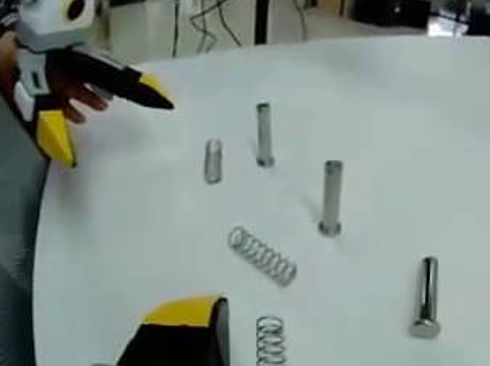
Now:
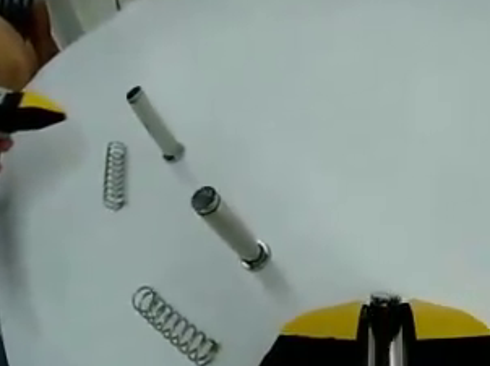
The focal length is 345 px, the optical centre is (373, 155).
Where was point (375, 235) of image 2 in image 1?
[412, 231]
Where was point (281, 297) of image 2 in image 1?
[347, 254]
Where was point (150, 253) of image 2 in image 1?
[240, 215]
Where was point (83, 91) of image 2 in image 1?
hidden
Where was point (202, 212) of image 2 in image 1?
[330, 172]
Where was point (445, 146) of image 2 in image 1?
[457, 195]
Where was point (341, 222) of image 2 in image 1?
[390, 221]
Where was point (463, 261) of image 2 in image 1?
[467, 253]
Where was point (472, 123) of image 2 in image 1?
[475, 187]
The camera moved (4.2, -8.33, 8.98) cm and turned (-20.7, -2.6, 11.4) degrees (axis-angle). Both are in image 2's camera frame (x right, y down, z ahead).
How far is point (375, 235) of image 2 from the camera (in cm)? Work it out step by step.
Same point in image 1: (412, 231)
Lens distortion: small
Corrected for the turn = (412, 231) rotated by (20.7, 2.6, -11.4) degrees = (429, 95)
Shift in y = 95 - 235 = -140 px
Pixels from centre = 95 - 155 = -60 px
Depth = (focal length × move down - pixels from centre × move ahead) / shift = (345 × (-8.33) - (-60) × 8.98) / (-140) = (-2873.85 - (-538.8)) / (-140) = -2335.05 / (-140) = 16.7 cm
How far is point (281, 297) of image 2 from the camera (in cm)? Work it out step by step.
Same point in image 1: (347, 254)
Lens distortion: too large to triangulate
Depth ≈ 15.0 cm
